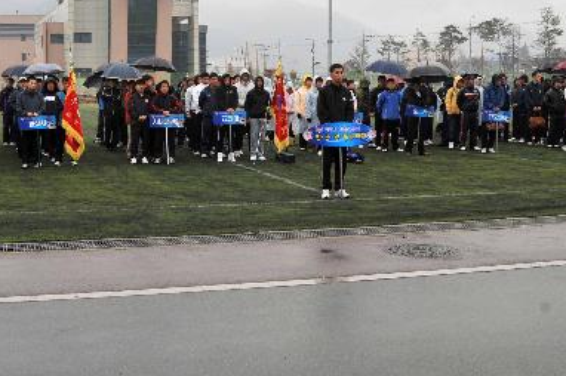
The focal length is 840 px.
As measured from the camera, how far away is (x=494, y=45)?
52704mm

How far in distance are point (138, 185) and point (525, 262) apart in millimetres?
8482

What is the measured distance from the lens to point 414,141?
23.4 m

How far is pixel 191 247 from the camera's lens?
32.3 ft

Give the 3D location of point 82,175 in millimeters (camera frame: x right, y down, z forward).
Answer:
(-4258, -265, 17579)

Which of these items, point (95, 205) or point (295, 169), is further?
point (295, 169)

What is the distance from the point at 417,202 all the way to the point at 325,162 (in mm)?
1614

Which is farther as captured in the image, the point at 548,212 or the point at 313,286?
the point at 548,212

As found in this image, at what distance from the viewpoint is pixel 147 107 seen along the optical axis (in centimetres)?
1988

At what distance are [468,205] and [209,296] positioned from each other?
701 cm

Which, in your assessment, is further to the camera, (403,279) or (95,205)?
(95,205)

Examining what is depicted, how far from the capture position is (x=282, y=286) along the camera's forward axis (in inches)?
321

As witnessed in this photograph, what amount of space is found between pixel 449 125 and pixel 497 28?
176 feet

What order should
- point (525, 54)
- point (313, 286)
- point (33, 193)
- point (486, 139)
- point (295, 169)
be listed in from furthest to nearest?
point (525, 54)
point (486, 139)
point (295, 169)
point (33, 193)
point (313, 286)

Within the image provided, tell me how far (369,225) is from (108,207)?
421 centimetres

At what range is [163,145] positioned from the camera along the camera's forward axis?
21047 millimetres

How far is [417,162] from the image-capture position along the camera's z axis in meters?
20.4

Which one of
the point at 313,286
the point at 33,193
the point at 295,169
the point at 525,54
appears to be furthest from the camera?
the point at 525,54

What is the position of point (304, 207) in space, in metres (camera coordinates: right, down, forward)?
(0.32, 0.30, 13.25)

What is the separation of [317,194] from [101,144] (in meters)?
11.8

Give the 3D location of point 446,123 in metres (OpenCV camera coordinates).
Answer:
(4.56, -1.84, 24.18)

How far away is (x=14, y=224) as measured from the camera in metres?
11.5

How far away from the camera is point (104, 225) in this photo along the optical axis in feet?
37.4
